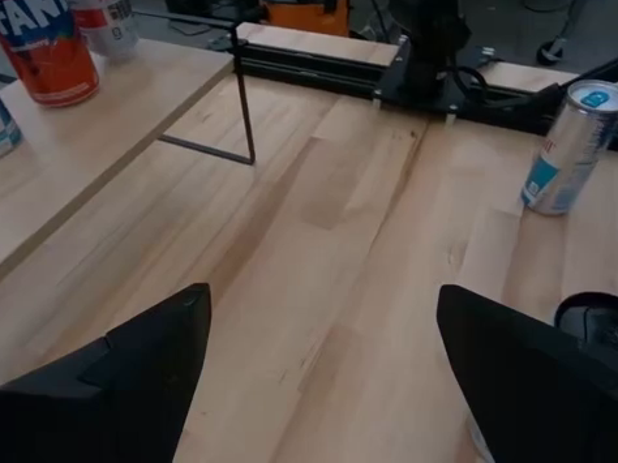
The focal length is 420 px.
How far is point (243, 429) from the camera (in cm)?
33.5
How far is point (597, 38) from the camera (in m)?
2.55
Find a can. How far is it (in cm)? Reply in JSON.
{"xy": [597, 102], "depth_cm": 37.8}
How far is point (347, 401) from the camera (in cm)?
34.6
